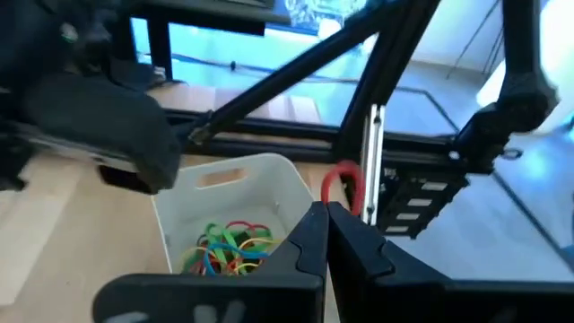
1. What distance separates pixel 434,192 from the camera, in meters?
Approximately 0.484 m.
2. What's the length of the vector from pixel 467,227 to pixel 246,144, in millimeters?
I'd say 1387 mm.
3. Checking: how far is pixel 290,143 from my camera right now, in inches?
That's 17.0 in.
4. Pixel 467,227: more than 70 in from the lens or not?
no
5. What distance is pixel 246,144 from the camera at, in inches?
The camera is 16.0 in from pixel 246,144.
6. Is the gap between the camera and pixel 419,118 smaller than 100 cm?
no
